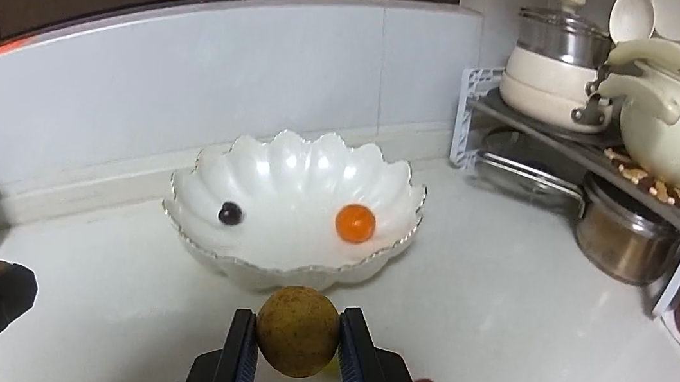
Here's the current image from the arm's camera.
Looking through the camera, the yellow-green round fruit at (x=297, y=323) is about 11 cm away.
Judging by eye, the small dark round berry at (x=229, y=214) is 46 cm from the camera.
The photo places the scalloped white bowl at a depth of 53 cm.
